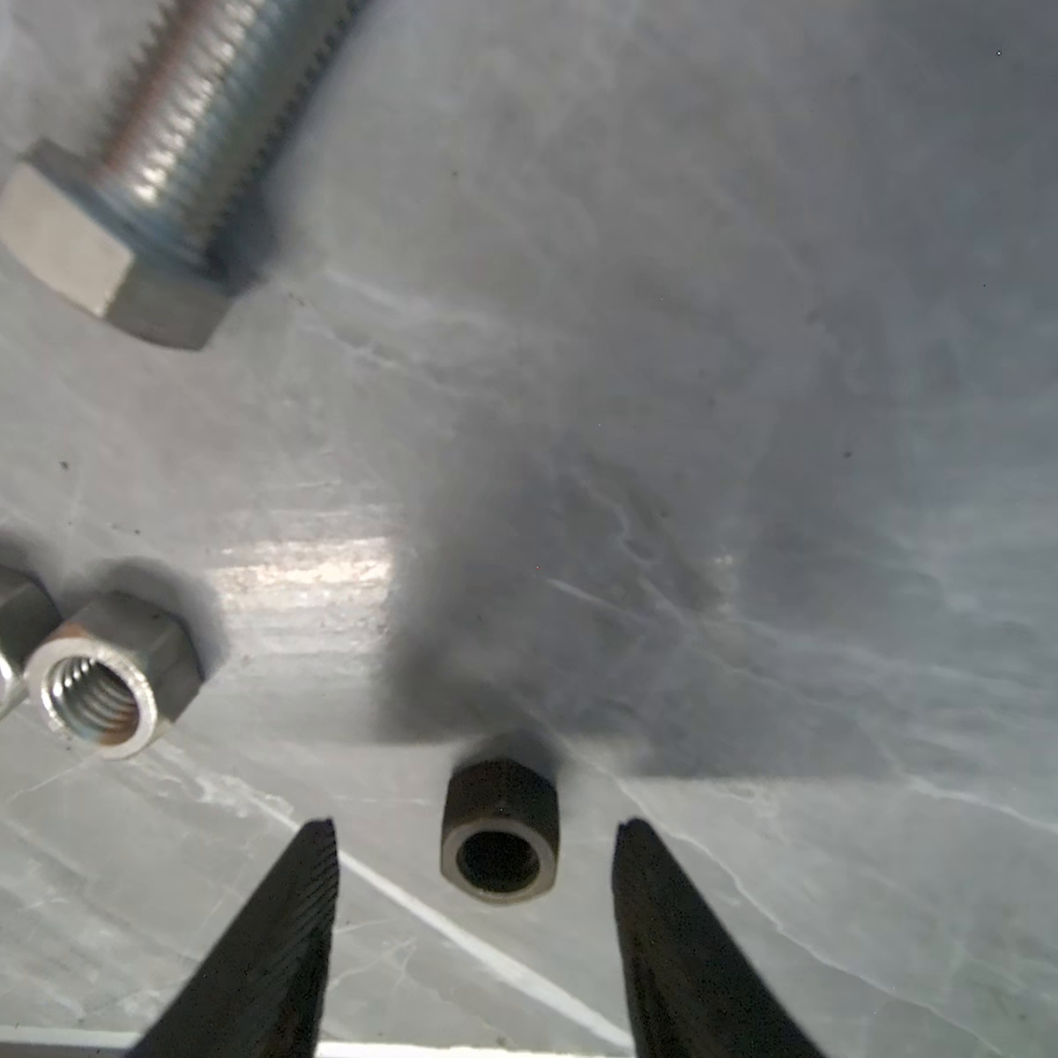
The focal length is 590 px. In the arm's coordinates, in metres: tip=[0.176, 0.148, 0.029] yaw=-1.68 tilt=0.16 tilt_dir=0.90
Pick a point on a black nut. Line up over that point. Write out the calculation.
Black nut: pixel (502, 802)
Where the gripper would land: (475, 806)
Offset right in the picture ≈ 0.005 m
Offset up in the picture ≈ 0.002 m
Picture right, in the arm's axes = (cos(yaw), sin(yaw)) = (cos(-1.68), sin(-1.68)) = (-0.109, -0.994)
Picture up, in the arm's axes = (-sin(yaw), cos(yaw)) = (0.994, -0.109)
Move = offset right * picture right + offset up * picture up = 0.005 * (-0.109, -0.994) + 0.002 * (0.994, -0.109) = (0.001, -0.005) m
Goal = tip + move = (0.176, 0.148) + (0.001, -0.005) = (0.177, 0.143) m
Length of the move = sqrt(0.001^2 + (-0.005)^2) = 0.005 m
Lined up before moving (within 0.02 m)? 0.005 < 0.02, so yes
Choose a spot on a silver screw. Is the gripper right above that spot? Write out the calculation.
Silver screw: pixel (115, 222)
Where the gripper would land: (475, 806)
Offset right in the picture ≈ -0.038 m
Offset up in the picture ≈ 0.085 m
Picture right, in the arm's axes = (cos(yaw), sin(yaw)) = (cos(-1.68), sin(-1.68)) = (-0.109, -0.994)
Picture up, in the arm's axes = (-sin(yaw), cos(yaw)) = (0.994, -0.109)
Move = offset right * picture right + offset up * picture up = -0.038 * (-0.109, -0.994) + 0.085 * (0.994, -0.109) = (0.089, 0.029) m
Goal = tip + move = (0.176, 0.148) + (0.089, 0.029) = (0.265, 0.177) m
Length of the move = sqrt(0.089^2 + 0.029^2) = 0.094 m
Lined up (within 0.02 m)? 0.094 >= 0.02, so no
